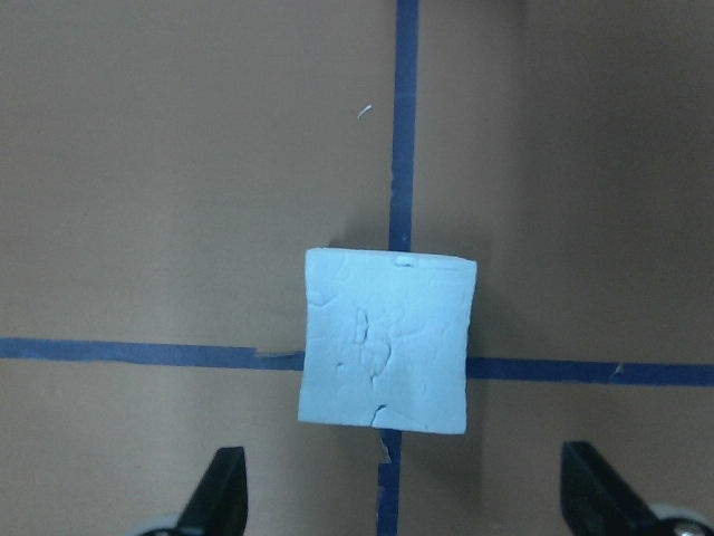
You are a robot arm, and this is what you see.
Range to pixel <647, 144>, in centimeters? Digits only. 23
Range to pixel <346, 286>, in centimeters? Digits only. 18
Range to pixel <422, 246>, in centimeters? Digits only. 23
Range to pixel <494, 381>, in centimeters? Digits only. 24
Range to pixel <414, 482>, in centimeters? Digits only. 24
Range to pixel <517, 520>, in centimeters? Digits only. 24
